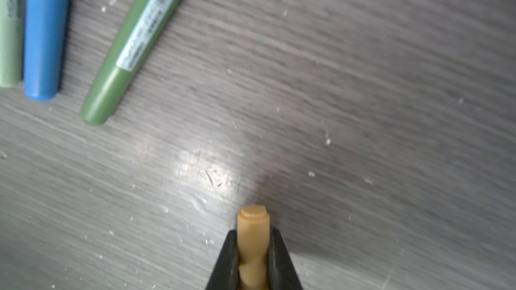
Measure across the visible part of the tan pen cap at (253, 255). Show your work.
Real size: about 1.0 cm
Edge pixels: (239, 255), (266, 255)
Apparent size = 266 - 239 = 27 px
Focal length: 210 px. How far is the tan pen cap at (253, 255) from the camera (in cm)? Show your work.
Distance = focal length * real size / apparent size = 210 * 1.0 / 27 = 7.8 cm
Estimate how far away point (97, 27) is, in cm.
8.6
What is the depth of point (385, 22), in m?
0.069
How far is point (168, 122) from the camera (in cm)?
9.1
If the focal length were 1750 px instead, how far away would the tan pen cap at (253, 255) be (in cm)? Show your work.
Distance = focal length * real size / apparent size = 1750 * 1.0 / 27 = 64.8 cm
